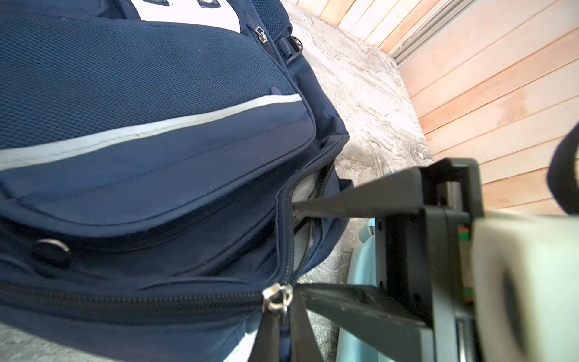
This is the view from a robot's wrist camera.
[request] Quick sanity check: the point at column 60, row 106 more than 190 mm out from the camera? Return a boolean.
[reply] False
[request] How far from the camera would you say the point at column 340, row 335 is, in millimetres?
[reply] 236
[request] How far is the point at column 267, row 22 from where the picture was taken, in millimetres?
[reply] 276
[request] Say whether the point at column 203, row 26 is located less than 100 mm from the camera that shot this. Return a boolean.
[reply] False
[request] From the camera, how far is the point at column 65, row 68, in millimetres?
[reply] 110
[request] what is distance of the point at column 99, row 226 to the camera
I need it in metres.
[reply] 0.092
